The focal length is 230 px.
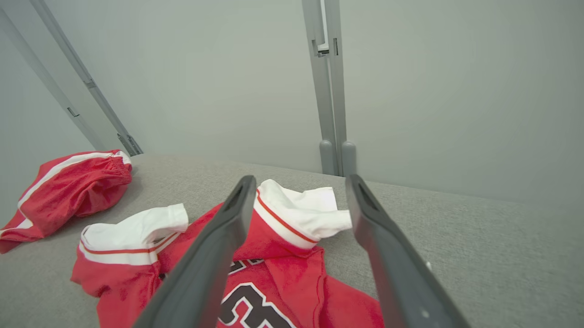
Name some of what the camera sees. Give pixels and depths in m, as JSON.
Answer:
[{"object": "sleeve", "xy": [306, 212], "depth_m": 0.219}]

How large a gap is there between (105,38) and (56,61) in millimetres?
225

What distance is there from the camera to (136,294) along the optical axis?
0.659ft

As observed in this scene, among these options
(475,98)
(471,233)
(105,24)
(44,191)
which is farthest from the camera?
(105,24)

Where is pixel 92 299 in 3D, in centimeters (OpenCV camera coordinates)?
(-22.2, 15.1, 23.9)

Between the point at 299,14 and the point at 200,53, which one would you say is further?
the point at 200,53

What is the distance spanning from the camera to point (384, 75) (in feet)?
1.605

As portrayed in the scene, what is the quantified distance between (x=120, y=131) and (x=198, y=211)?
3.428ft

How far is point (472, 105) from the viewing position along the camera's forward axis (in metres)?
0.449

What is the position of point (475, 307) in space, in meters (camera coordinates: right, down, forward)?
(0.145, 0.114, 0.171)

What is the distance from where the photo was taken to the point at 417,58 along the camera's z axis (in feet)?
1.459

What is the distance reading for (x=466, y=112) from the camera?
1.518 feet

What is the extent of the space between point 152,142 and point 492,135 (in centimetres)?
127.5

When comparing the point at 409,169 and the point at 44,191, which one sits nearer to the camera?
the point at 44,191

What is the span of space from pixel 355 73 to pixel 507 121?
1.055ft

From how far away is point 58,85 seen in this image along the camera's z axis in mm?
731

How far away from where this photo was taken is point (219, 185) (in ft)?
1.220

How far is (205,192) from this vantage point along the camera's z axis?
36.0cm
